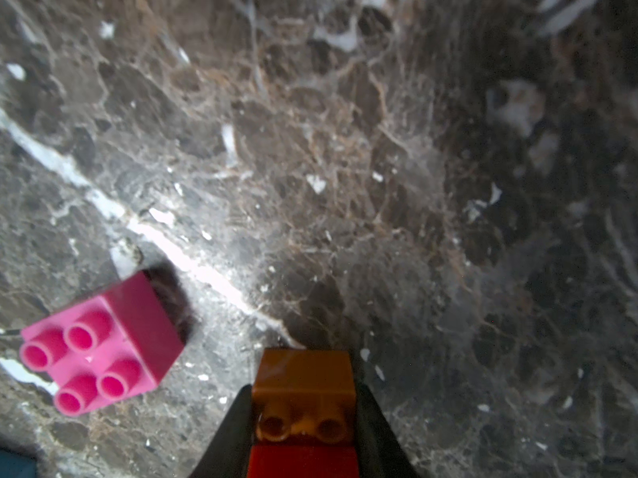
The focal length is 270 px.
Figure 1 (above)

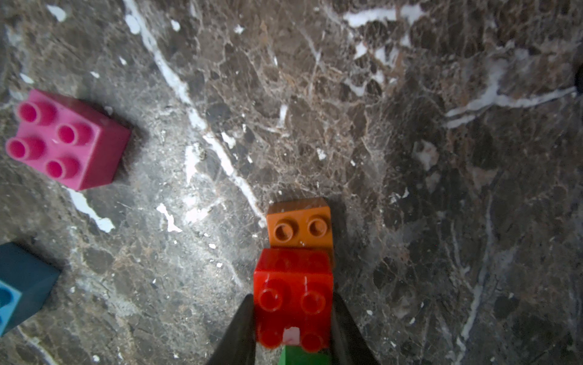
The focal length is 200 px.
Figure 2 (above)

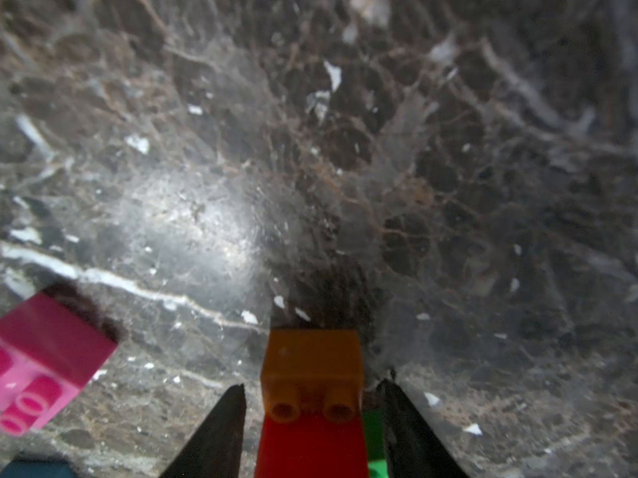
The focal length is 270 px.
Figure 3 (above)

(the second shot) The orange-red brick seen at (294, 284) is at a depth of 8.1 cm.
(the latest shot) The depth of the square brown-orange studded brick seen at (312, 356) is 8.5 cm.
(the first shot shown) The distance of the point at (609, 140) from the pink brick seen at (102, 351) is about 15.9 cm.
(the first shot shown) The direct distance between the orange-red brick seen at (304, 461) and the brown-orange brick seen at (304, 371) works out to 2.2 cm.
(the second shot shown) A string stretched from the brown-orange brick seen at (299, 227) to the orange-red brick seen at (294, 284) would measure 2.6 cm.
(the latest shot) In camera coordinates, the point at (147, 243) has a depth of 8.3 cm.
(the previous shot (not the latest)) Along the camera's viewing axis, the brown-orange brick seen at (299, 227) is 10.0 cm out.
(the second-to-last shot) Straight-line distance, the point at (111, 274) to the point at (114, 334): 4.1 cm.
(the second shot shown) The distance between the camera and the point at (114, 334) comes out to 13.3 cm.
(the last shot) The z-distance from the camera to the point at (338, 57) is 6.4 cm.
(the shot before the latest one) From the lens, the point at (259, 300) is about 7.9 cm away.
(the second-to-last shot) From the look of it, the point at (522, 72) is 10.7 cm from the camera.
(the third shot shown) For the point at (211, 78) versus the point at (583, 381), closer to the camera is the point at (211, 78).
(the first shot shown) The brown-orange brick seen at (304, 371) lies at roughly 8.6 cm from the camera.
